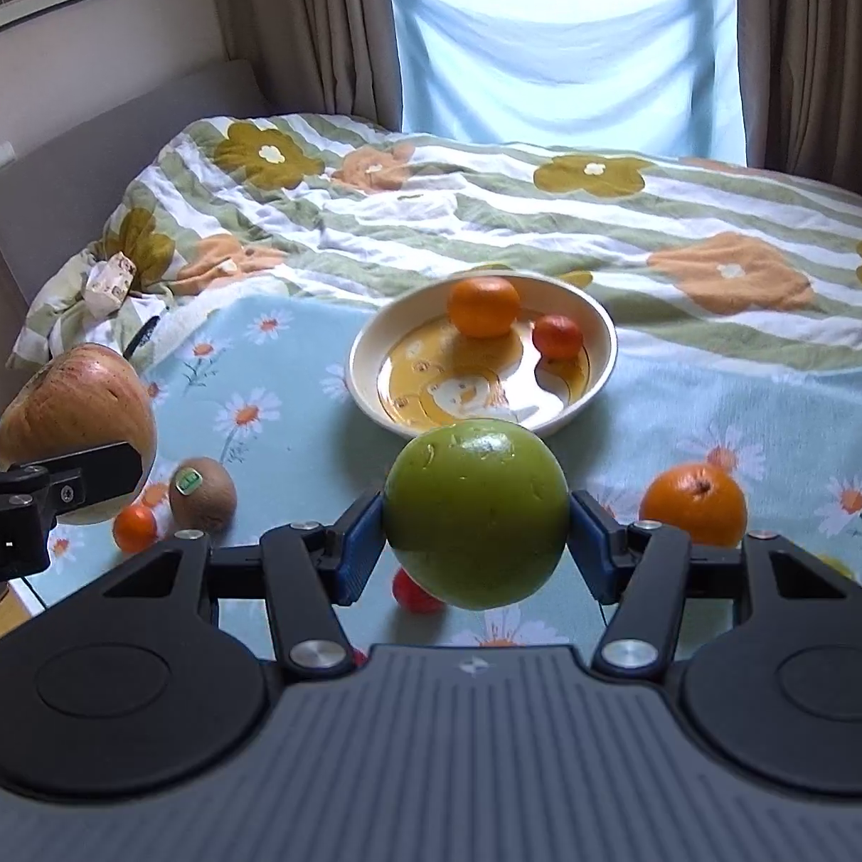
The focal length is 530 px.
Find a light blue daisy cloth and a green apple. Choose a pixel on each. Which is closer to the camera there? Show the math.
Light blue daisy cloth: at (841, 462), depth ≈ 30.1 cm
Green apple: at (478, 503), depth ≈ 12.0 cm
Comparison: 12.0 < 30.1
Answer: green apple
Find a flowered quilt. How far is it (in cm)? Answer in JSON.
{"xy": [735, 269], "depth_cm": 80.3}
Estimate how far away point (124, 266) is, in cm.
101.2
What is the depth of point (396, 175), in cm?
128.1
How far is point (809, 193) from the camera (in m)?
1.02
